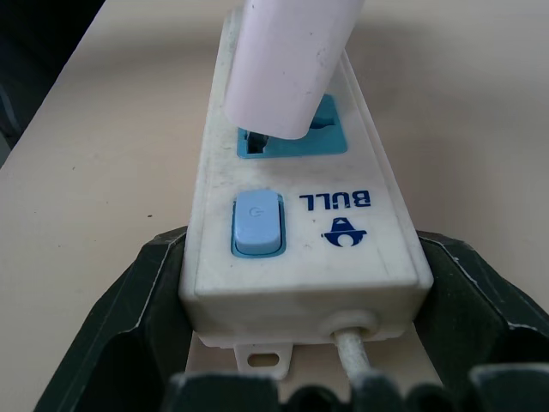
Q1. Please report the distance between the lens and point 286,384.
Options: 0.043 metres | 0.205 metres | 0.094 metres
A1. 0.094 metres

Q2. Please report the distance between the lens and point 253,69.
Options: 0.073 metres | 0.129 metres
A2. 0.073 metres

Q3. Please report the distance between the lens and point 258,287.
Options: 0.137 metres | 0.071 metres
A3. 0.071 metres

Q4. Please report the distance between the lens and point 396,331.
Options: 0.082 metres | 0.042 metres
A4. 0.082 metres

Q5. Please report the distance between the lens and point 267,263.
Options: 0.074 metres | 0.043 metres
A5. 0.074 metres

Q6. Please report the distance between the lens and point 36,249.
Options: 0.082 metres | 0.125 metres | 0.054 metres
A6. 0.125 metres

